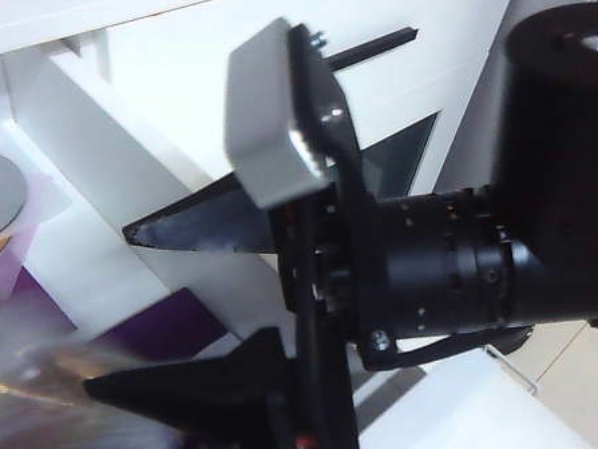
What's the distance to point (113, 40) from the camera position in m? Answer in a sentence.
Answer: The depth is 0.428 m.
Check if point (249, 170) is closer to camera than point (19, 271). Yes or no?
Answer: Yes.
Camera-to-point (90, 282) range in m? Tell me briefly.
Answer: 0.428 m from the camera.
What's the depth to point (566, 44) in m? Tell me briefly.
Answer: Roughly 0.185 m from the viewpoint.
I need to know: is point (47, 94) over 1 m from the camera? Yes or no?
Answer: No.
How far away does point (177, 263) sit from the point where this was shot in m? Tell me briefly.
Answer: Somewhere near 0.409 m.
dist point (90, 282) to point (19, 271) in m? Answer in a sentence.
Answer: It's about 0.050 m.
